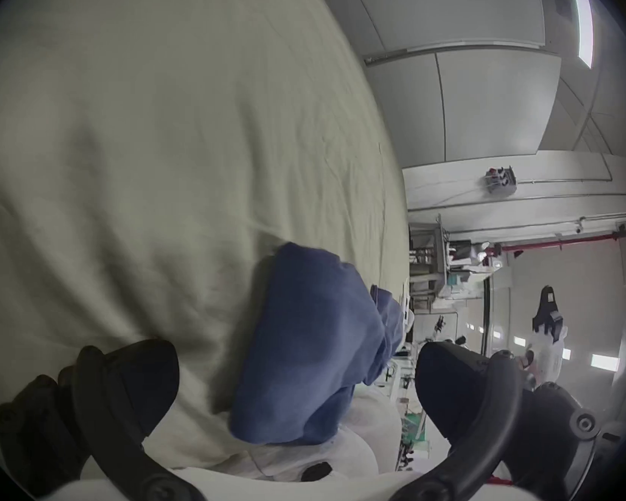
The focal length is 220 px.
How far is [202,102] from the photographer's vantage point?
0.099m

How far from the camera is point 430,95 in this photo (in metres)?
1.139

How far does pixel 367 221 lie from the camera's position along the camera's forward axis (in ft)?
1.260

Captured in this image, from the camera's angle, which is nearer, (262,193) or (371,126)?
(262,193)

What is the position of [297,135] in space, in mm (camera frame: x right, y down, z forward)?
(-14, -114, 193)

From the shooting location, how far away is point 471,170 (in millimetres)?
1889

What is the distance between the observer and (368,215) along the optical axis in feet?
1.297

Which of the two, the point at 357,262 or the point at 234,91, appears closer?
the point at 234,91

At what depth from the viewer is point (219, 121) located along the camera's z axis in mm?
113

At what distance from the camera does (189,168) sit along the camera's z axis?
10.0 cm

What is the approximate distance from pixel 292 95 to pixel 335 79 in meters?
0.178

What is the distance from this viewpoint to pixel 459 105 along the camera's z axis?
1.142 meters

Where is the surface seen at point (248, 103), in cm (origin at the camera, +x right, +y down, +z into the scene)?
(-4.8, -11.1, 13.3)

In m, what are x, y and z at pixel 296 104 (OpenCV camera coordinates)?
(-0.016, -0.151, 0.189)

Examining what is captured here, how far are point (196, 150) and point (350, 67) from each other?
0.496 meters

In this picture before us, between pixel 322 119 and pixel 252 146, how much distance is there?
5.62 inches

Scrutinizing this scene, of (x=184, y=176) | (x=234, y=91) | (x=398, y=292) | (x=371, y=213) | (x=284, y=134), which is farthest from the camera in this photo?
(x=398, y=292)

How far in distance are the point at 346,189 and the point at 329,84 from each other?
17.0 cm

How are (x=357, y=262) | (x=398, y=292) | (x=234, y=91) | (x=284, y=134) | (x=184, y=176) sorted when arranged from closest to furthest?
(x=184, y=176)
(x=234, y=91)
(x=284, y=134)
(x=357, y=262)
(x=398, y=292)

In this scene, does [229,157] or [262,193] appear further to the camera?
[262,193]

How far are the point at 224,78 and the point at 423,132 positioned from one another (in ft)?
6.380

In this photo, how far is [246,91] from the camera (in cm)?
12.9

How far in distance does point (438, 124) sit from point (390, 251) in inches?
61.11
